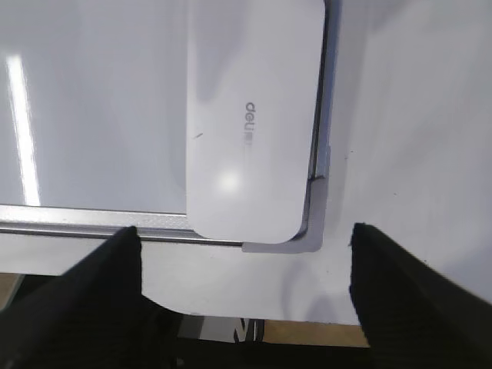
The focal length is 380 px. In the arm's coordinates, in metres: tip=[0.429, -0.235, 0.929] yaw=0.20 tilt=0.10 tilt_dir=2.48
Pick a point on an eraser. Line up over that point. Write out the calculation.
Eraser: pixel (254, 115)
Going straight down, the gripper lands at: (251, 172)
Gap right in the image ~ 0.001 m
Gap up in the image ~ 0.028 m
Image right, in the arm's axes = (cos(yaw), sin(yaw)) = (cos(0.20), sin(0.20)) = (0.980, 0.199)
Image up, in the arm's axes = (-sin(yaw), cos(yaw)) = (-0.199, 0.980)
Move = gap right * image right + gap up * image up = 0.001 * (0.980, 0.199) + 0.028 * (-0.199, 0.980) = (-0.005, 0.028) m
New position = tip + move = (0.429, -0.235) + (-0.005, 0.028) = (0.424, -0.207) m
Distance to move = sqrt((-0.005)**2 + 0.028**2) = 0.028 m
Lined up already (within 0.02 m)? 0.028 >= 0.02, so no
